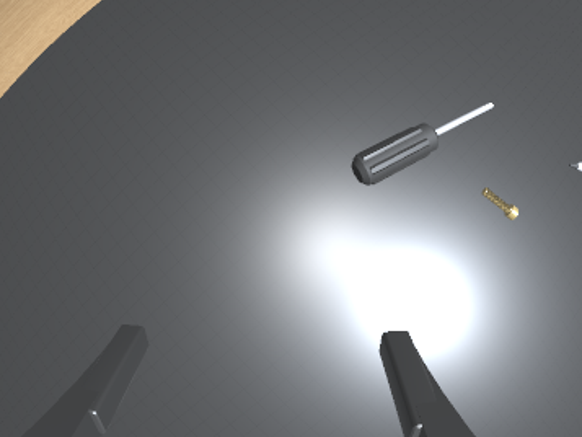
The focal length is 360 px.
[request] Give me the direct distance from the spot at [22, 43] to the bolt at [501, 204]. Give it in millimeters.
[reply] 1477 millimeters
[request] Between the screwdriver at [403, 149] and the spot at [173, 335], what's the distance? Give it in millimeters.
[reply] 172 millimeters
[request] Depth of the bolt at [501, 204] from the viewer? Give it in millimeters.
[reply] 203 millimeters
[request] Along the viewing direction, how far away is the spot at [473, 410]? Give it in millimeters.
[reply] 194 millimeters
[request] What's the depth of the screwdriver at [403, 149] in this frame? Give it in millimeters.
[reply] 193 millimeters
